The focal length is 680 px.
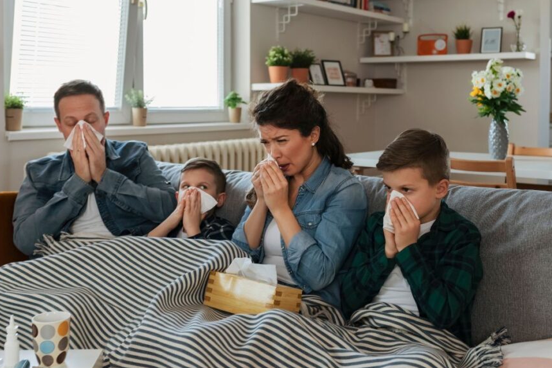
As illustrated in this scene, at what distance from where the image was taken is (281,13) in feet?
15.4

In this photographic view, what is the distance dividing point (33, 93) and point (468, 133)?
3.27 metres

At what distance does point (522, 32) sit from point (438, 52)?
62 centimetres

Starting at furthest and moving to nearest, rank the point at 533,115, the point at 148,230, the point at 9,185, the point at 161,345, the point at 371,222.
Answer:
the point at 533,115 > the point at 9,185 > the point at 148,230 > the point at 371,222 > the point at 161,345

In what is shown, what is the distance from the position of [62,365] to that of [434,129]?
14.8ft

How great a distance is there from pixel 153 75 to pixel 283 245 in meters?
2.44

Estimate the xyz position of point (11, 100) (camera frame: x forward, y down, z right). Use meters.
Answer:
(3.16, -0.38, -1.21)

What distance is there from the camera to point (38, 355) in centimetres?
130

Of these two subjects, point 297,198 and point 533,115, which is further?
point 533,115

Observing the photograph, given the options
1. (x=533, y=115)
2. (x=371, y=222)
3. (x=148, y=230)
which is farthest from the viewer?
(x=533, y=115)

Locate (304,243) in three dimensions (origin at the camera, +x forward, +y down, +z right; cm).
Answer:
(177, 16, 7)

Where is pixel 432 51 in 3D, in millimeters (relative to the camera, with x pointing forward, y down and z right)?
(5199, -1017, 1194)

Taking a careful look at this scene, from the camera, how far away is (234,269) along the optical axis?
1788 millimetres

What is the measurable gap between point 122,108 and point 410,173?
2.54m

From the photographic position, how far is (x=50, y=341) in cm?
129

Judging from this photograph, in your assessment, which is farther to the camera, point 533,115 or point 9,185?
point 533,115

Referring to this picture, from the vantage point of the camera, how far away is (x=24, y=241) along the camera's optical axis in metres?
2.20

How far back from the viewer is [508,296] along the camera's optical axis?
1.63 m

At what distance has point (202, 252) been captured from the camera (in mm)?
1889

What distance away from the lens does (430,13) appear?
5.35 metres

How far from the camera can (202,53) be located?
14.3ft

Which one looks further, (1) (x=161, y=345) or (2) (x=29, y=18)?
(2) (x=29, y=18)

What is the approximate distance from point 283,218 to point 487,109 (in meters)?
2.29
